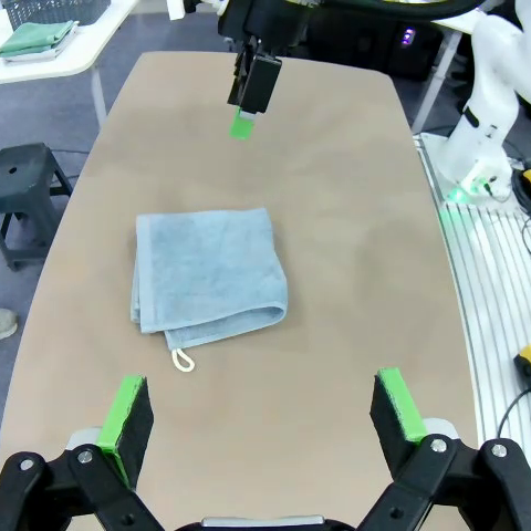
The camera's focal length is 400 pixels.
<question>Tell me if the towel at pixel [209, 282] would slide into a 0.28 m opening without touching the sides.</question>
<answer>yes</answer>
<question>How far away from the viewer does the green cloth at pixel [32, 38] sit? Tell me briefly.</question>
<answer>0.794 m, roughly.</answer>
